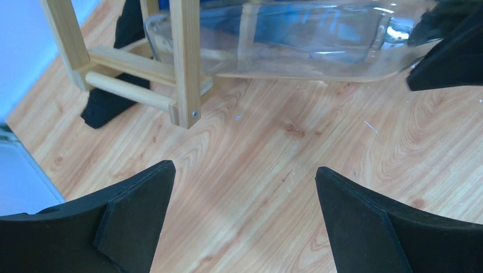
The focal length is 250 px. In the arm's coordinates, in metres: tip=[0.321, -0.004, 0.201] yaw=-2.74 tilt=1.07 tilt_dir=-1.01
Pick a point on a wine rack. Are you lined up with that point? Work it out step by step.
Wine rack: at (185, 57)
Where the gripper would land, going straight down: (285, 177)
Gap right in the image ≈ -0.037 m
Gap up in the image ≈ 0.070 m
Image right, in the arm's axes = (cos(yaw), sin(yaw)) = (cos(-2.74), sin(-2.74)) = (-0.920, -0.391)
Image up, in the arm's axes = (-sin(yaw), cos(yaw)) = (0.391, -0.920)
Move = gap right · image right + gap up · image up = -0.037 · (-0.920, -0.391) + 0.070 · (0.391, -0.920) = (0.061, -0.050) m
Target = tip + move = (0.321, -0.004) + (0.061, -0.050) = (0.382, -0.054) m
Length of the move = √(0.061² + (-0.050)²) = 0.079 m
Lined up (within 0.02 m)? 0.079 ≥ 0.02, so no
